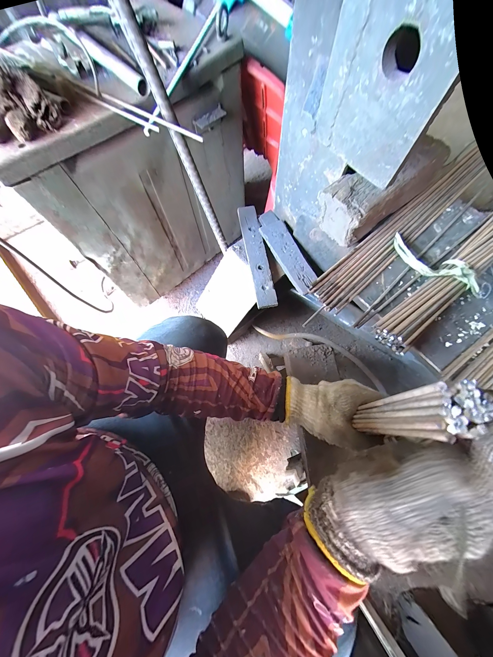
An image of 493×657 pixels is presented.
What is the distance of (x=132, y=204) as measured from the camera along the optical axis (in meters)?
0.489

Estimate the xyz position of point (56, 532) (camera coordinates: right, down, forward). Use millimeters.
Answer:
(-133, 143, 163)

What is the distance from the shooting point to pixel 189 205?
23.82 inches

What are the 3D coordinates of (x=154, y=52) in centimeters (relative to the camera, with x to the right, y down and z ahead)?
(-16.7, -50.3, 42.2)

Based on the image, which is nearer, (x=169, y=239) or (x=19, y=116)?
(x=19, y=116)

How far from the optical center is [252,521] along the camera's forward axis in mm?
373

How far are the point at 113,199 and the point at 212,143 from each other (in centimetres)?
27.3

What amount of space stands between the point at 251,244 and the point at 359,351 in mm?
493

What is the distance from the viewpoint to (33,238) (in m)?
0.995

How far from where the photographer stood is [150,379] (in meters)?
0.279

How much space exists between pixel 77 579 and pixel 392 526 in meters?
0.213

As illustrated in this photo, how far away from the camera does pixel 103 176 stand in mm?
416

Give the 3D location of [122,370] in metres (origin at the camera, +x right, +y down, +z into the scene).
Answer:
(-0.133, 0.045, 0.249)

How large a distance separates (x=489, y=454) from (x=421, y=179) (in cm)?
45.5

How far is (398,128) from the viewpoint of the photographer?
0.748 feet

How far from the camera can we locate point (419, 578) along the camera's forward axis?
23.21 inches

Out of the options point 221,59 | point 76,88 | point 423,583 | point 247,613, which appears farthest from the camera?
point 423,583

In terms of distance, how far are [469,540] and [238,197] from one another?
2.670 feet

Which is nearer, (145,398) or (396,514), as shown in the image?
(396,514)

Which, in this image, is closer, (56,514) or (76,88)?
(56,514)

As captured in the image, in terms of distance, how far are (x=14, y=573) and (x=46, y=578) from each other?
0.073 feet

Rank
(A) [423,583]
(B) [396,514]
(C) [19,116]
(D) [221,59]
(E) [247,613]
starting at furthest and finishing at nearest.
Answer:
1. (A) [423,583]
2. (D) [221,59]
3. (C) [19,116]
4. (E) [247,613]
5. (B) [396,514]

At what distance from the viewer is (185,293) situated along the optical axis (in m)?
0.851
